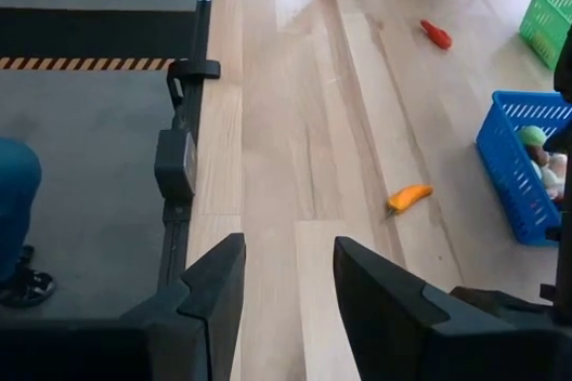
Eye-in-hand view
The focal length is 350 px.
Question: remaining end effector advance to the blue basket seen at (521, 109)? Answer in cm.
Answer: 26.2 cm

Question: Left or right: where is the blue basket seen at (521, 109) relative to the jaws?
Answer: Right

